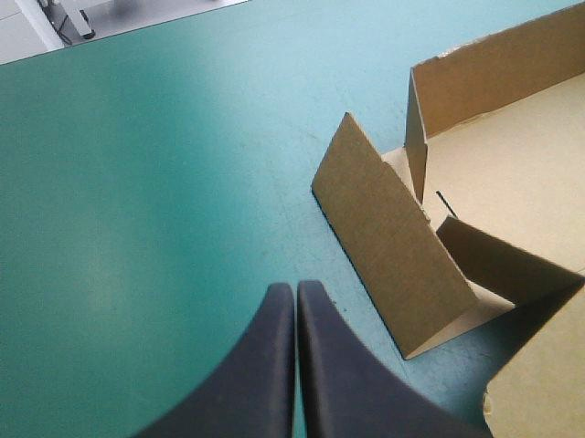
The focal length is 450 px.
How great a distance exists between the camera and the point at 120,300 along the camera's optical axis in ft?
1.367

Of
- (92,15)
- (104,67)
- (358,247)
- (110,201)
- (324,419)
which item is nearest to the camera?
(324,419)

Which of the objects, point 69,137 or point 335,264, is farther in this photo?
point 69,137

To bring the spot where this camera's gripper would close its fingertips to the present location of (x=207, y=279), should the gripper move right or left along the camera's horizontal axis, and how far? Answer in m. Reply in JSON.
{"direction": "left", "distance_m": 0.076}

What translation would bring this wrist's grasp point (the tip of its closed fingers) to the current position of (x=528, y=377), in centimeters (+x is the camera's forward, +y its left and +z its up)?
(14.0, -13.5, -7.2)

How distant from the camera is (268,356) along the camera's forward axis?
81 millimetres

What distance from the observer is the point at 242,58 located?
22.75 inches

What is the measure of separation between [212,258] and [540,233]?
0.968ft

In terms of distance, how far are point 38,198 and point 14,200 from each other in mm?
28

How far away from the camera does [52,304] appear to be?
1.386ft

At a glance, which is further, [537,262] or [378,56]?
[378,56]

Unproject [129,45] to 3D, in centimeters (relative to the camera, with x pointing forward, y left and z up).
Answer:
(62.0, 21.7, 20.7)

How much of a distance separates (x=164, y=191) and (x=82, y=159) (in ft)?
0.377

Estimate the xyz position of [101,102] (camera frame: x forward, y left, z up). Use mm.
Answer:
(563, 231, 117)

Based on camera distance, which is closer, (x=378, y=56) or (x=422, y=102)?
(x=422, y=102)

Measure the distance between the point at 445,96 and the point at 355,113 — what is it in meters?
0.111

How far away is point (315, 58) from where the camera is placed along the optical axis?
1.845ft

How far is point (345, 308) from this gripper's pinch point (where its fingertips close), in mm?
279

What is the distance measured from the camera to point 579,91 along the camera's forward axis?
1.549 feet

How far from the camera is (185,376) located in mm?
373

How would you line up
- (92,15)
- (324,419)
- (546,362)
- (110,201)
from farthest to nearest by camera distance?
(92,15) → (110,201) → (546,362) → (324,419)

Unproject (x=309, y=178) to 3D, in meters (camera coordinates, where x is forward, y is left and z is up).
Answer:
(0.466, -0.021, 0.019)

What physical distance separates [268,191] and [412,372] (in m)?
0.215

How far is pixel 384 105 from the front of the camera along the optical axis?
508mm

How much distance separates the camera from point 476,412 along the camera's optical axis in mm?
334

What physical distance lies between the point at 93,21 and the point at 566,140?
1863mm

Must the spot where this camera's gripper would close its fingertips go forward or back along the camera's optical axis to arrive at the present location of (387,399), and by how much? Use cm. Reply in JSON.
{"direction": "back", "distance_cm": 5.3}
